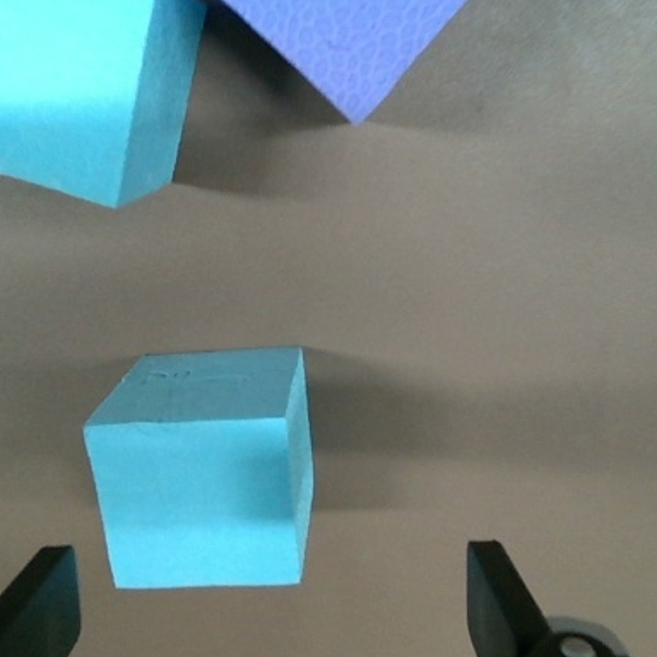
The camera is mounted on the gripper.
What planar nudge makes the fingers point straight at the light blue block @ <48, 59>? 56 mm left; 122 mm up
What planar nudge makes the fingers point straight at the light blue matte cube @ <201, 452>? 23 mm left; 15 mm up
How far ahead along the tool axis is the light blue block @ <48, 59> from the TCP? 15 mm
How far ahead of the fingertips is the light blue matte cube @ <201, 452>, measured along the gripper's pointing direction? 32 mm
